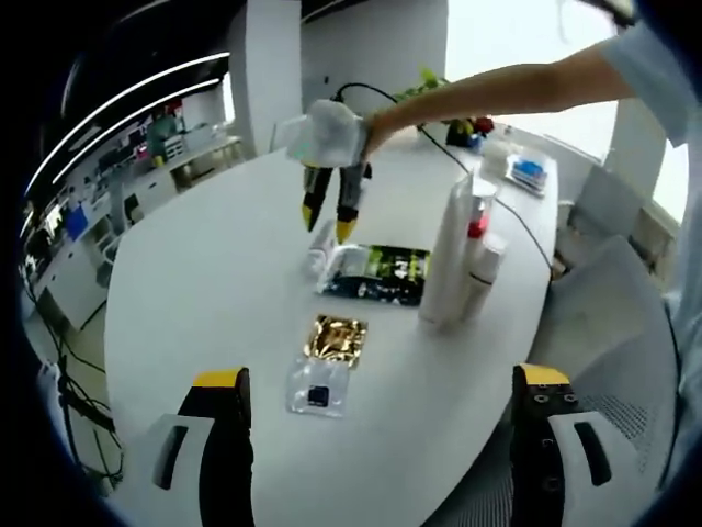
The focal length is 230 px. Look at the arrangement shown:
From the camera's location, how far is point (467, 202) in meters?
0.170

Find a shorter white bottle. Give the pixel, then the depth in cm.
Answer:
(483, 275), 21.4 cm

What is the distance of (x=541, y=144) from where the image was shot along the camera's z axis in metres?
1.463

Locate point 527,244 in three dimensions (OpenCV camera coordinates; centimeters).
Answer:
(31.4, -5.2, 40.1)

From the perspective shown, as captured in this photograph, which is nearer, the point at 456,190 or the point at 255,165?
the point at 456,190

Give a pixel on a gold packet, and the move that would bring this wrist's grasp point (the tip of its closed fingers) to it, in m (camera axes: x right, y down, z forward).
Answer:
(335, 340), offset (-0.042, 0.032, 0.135)

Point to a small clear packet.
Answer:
(313, 393)

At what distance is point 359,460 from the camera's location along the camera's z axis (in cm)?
16.2

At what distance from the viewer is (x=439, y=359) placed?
0.792 feet

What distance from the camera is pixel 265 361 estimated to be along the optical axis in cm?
23.5

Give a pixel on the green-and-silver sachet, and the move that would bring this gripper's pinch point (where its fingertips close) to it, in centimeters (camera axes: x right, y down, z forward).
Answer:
(380, 272), offset (1.2, -4.6, 21.2)

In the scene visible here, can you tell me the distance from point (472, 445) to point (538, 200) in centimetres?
70.1

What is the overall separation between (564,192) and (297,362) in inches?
92.70

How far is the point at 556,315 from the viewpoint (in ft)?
0.851

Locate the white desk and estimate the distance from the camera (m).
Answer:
[196, 296], 0.300 m

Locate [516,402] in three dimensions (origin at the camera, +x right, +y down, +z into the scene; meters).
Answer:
(0.064, 0.060, 0.077)

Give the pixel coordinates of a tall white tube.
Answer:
(450, 258)

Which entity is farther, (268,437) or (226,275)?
(226,275)

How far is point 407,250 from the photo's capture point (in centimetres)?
37.3

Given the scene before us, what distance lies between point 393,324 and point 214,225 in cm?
48.0

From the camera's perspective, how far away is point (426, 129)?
0.839m

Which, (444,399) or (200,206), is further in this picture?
(200,206)

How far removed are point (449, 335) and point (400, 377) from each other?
0.080 metres
